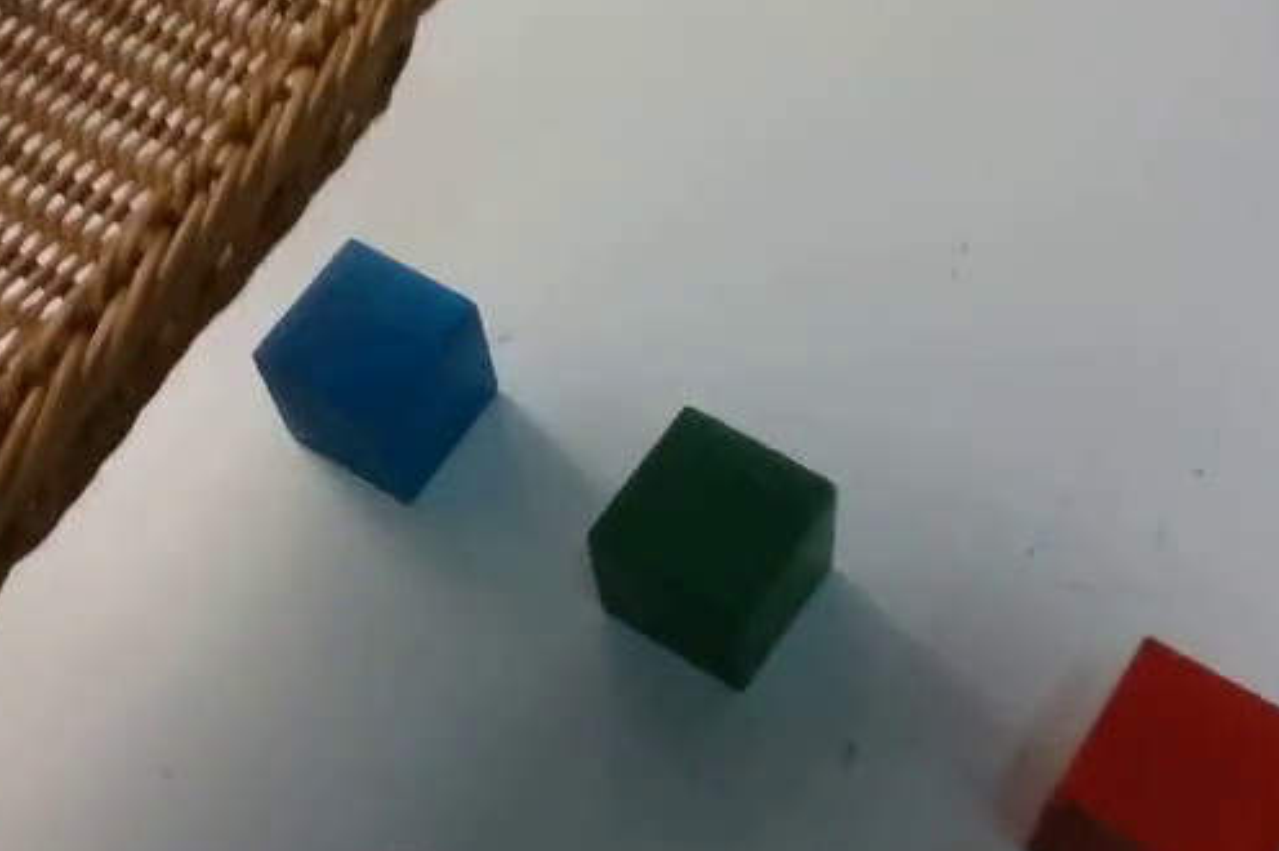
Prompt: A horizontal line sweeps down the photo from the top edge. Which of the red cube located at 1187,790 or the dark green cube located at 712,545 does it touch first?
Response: the dark green cube

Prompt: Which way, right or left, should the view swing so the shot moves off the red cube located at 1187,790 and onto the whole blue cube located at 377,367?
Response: left

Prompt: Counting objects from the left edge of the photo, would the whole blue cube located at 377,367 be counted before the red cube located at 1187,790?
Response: yes

